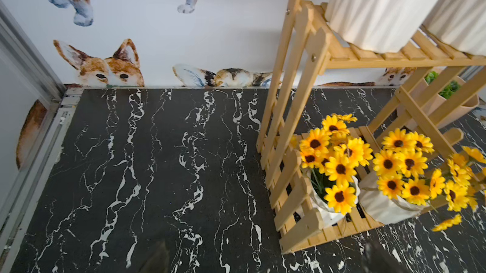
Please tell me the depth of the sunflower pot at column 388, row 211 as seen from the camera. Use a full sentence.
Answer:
The sunflower pot at column 388, row 211 appears at a camera distance of 34.4 centimetres.
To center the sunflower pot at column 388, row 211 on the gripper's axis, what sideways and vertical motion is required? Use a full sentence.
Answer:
The in-plane displacement from the gripper axis to the sunflower pot at column 388, row 211 amounts to 20.4 centimetres to the right and 17.3 centimetres down.
